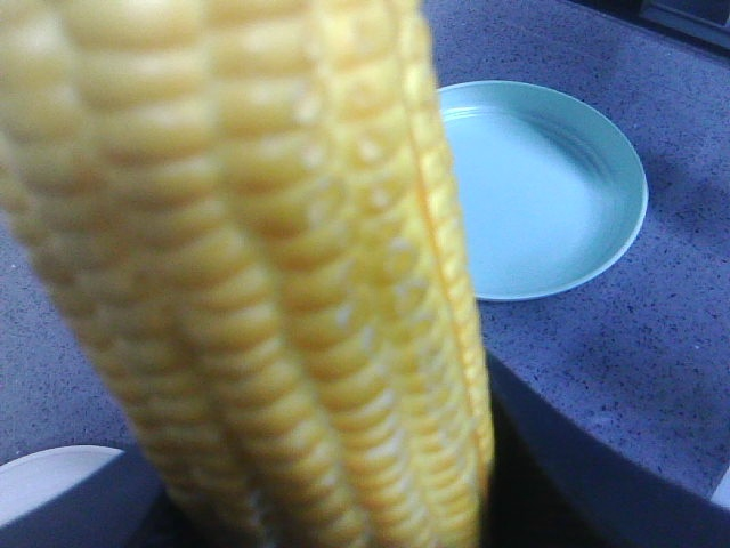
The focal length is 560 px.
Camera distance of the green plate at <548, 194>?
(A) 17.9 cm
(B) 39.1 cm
B
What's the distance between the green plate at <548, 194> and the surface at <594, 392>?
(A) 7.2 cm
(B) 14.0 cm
B
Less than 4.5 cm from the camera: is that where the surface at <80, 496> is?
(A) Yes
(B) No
B
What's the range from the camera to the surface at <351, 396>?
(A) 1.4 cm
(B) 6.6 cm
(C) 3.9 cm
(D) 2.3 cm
B
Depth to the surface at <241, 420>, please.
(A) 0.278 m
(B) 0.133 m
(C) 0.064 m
C
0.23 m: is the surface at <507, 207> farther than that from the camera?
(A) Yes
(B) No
A
